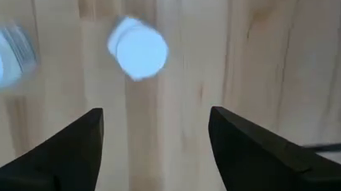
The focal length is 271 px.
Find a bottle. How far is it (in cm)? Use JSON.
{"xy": [141, 54], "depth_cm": 20.9}
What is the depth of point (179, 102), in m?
0.313
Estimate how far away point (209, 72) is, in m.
0.306
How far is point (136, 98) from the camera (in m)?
0.307
